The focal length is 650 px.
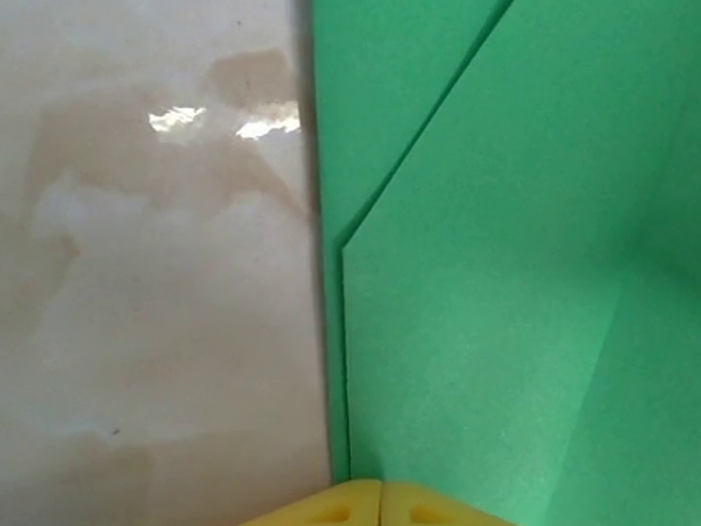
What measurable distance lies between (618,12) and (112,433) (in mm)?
87

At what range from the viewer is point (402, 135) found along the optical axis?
81 mm

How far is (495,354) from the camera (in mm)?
95

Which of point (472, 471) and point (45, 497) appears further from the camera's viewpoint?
point (472, 471)

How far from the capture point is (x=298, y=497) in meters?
0.088

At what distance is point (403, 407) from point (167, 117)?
4.9 centimetres

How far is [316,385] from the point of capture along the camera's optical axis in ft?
0.282

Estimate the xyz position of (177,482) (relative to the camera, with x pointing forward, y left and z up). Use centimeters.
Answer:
(8.0, 2.1, -2.7)

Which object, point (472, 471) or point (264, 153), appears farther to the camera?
point (472, 471)

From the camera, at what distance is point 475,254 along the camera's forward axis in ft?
0.293

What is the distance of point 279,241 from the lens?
80 mm

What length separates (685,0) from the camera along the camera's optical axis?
9.3 centimetres

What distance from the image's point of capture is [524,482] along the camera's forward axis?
105mm

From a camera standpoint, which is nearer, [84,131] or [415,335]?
[84,131]

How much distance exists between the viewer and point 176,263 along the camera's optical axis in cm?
7.4

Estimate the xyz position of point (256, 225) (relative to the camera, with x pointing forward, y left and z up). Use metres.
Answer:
(0.078, 0.011, 0.004)

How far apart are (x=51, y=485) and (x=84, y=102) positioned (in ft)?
0.139

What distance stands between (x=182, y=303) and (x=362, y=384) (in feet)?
0.086

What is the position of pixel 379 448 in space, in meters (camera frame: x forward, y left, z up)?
(0.090, -0.004, -0.026)

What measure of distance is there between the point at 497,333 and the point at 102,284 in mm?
54

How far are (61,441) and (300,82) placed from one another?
49mm
